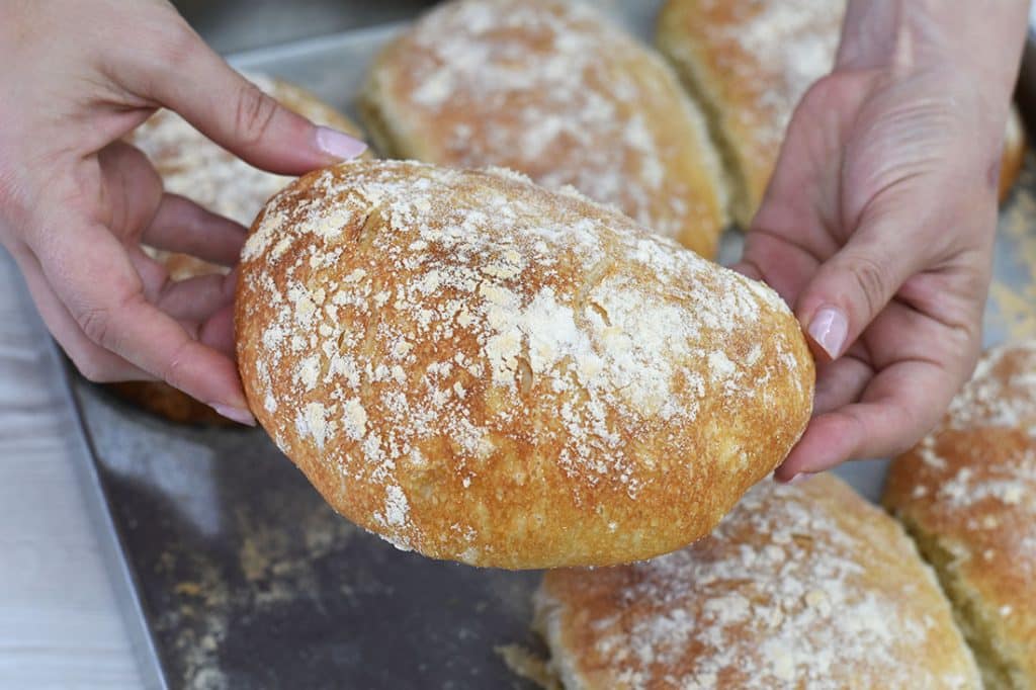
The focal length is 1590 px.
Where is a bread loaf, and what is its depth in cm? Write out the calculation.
Position in the image: (510, 364)
Opposite edges: (241, 294), (795, 439)
Apparent size = √((795 - 241)² + (439 - 294)²) = 573 px
Real size ≈ 17.0 cm
Distance = focal length × real size / apparent size = 1590 × 17.0 / 573 = 47.2 cm
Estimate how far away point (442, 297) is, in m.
0.467
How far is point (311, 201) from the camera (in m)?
0.500
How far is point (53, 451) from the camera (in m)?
0.623
